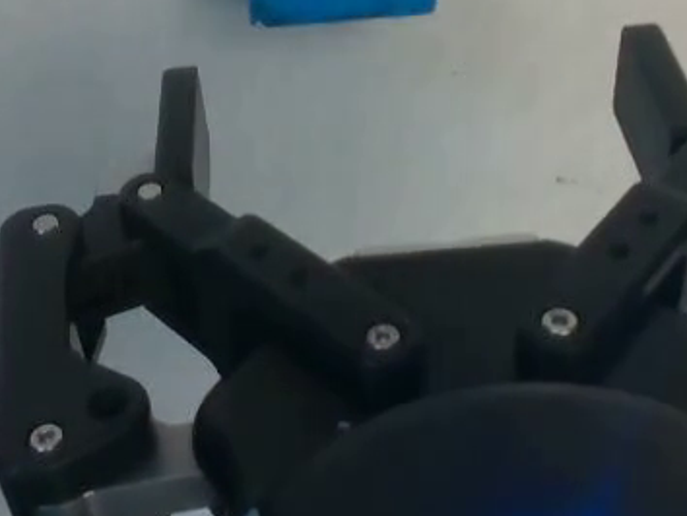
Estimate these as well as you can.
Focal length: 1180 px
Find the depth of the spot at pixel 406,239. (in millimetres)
It's roughly 420 millimetres from the lens.
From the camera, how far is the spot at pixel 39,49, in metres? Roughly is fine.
Somewhere near 0.36 metres.
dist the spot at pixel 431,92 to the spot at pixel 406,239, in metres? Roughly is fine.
Estimated: 0.06 metres.
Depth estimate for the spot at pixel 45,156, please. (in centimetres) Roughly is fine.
Estimated at 38 centimetres.
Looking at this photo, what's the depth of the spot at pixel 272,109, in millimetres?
Close to 381 millimetres.
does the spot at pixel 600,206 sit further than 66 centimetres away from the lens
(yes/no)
No.
